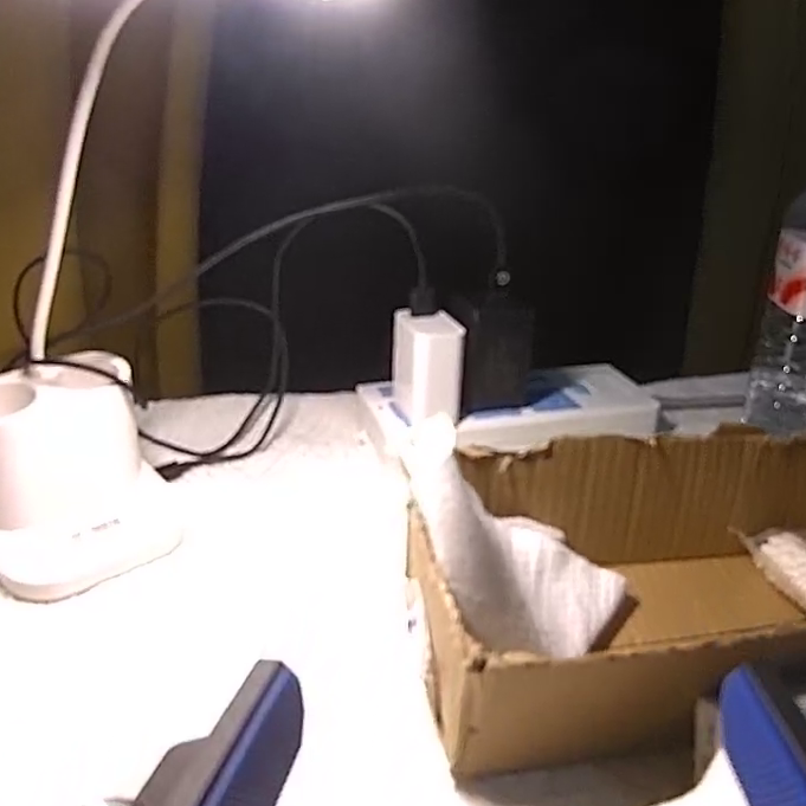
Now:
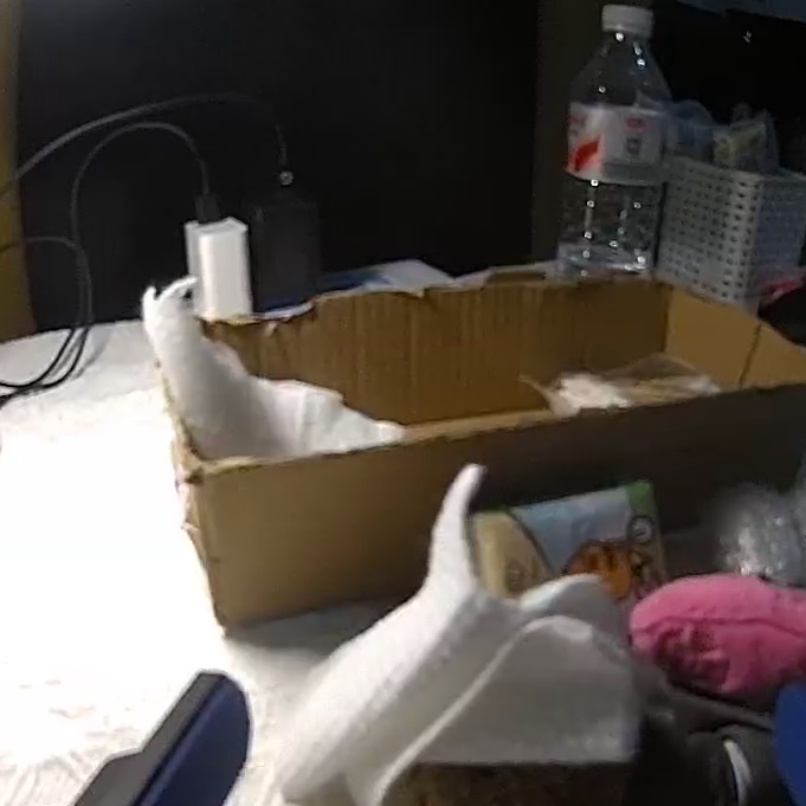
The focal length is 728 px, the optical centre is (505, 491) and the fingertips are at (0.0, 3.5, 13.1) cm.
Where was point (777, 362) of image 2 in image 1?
out of view
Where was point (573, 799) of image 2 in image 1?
out of view
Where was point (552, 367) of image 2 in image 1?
[759, 521]
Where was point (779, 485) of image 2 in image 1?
out of view
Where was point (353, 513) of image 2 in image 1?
[613, 700]
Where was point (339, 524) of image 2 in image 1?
[596, 708]
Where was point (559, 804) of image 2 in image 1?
out of view
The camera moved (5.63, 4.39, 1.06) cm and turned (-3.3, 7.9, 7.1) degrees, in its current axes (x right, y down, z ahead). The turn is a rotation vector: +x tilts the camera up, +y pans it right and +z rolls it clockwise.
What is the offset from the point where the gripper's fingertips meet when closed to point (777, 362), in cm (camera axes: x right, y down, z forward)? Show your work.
Same point in image 1: out of view, so can't triangulate
Estimated depth: about 32.4 cm
Right of the camera: about 12.9 cm
Down from the camera: about -6.1 cm
Offset = (right, down, depth) - fingertips = (12.9, -6.1, 32.4) - (0.0, 3.5, 13.1) = (12.9, -9.6, 19.3) cm
Between the fingers? no
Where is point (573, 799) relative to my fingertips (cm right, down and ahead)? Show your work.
Same point in image 1: out of view, so can't triangulate
Estimated depth: about 15.5 cm
Right of the camera: about 1.6 cm
Down from the camera: about 7.0 cm
Offset = (right, down, depth) - fingertips = (1.6, 7.0, 15.5) - (0.0, 3.5, 13.1) = (1.6, 3.5, 2.4) cm
Between the fingers? no
